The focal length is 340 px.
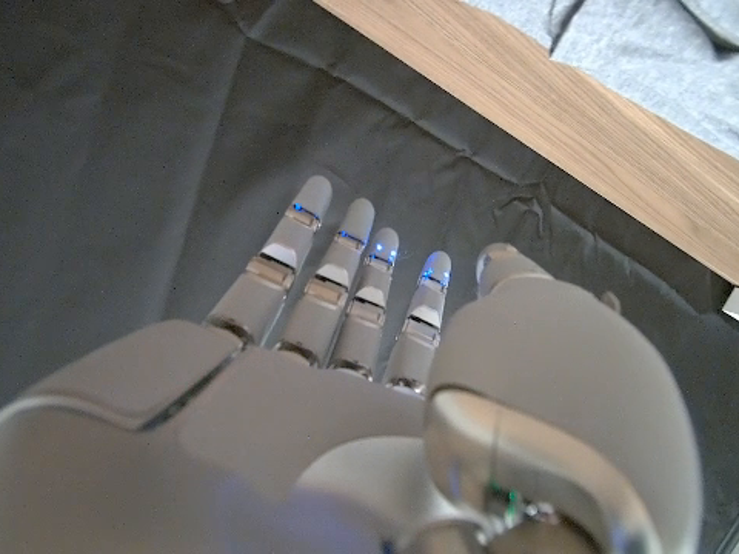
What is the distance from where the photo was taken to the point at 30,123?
352mm

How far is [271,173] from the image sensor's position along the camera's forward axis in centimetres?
39.5

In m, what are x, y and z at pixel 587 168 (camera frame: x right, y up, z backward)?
(0.277, 0.127, -0.427)

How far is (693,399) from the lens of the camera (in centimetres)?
61.1

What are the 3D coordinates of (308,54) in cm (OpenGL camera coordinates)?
(-6.6, 22.4, -38.0)

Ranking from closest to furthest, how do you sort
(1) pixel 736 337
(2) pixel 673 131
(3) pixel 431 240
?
1. (2) pixel 673 131
2. (3) pixel 431 240
3. (1) pixel 736 337

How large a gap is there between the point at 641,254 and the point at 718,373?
30.9 centimetres

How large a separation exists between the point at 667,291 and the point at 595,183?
0.253m

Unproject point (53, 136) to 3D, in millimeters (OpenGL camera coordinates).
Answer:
(-319, 131, -357)

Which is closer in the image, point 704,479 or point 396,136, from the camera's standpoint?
point 396,136

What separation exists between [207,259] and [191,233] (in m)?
0.031

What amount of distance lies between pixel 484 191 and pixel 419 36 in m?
0.190

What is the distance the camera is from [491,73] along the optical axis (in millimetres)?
333

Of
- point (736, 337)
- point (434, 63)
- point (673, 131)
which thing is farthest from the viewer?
point (736, 337)

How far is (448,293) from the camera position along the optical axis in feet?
1.522

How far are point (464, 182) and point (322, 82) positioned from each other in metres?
0.203

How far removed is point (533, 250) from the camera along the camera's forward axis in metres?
0.482

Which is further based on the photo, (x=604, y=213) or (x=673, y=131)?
(x=604, y=213)

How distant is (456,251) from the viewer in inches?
17.95

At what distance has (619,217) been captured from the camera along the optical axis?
0.505m

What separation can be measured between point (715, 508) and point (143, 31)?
1.205 metres

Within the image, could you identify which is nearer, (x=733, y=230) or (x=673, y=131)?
(x=673, y=131)

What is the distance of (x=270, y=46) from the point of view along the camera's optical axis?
1.224 ft
